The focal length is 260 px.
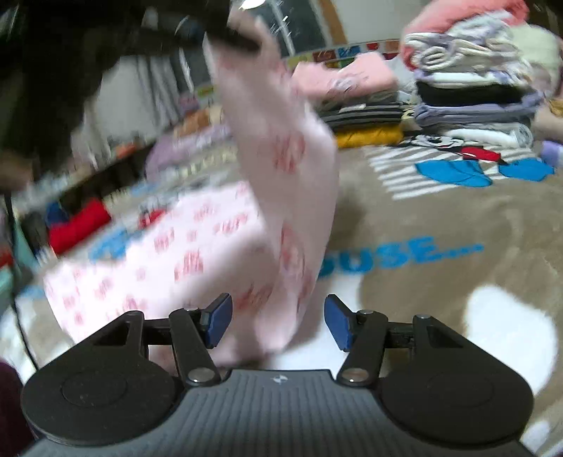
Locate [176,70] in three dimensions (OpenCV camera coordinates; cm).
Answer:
(-76.0, -123.7, 155.1)

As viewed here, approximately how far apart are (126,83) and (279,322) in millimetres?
2329

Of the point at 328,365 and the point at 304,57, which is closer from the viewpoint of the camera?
the point at 328,365

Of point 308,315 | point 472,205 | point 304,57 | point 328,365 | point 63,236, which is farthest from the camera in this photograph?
point 304,57

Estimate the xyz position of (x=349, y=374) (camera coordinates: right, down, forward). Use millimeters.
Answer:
(17, 34, 56)

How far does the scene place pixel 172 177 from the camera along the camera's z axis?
87.0cm

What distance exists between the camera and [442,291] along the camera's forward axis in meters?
0.141

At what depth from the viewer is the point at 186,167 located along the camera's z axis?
96.2 centimetres

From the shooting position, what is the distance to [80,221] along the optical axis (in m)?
0.536

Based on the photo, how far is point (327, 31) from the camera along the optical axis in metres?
1.365

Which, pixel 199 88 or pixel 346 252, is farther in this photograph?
pixel 199 88

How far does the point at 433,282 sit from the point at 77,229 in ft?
2.348

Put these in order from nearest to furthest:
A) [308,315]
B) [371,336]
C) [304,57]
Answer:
1. [371,336]
2. [308,315]
3. [304,57]

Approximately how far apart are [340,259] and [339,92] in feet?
1.153

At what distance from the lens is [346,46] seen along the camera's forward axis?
1.332m

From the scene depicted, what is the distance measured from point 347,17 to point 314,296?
74.88 inches

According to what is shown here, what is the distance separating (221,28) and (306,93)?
33.6 centimetres

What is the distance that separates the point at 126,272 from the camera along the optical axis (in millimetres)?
296

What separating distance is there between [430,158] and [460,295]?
0.870 ft

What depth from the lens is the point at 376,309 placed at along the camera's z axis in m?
0.151

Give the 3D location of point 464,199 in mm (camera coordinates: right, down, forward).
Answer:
(186, -38, 212)

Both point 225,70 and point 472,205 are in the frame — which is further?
point 472,205

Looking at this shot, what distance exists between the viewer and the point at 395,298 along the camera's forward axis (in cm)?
15.2
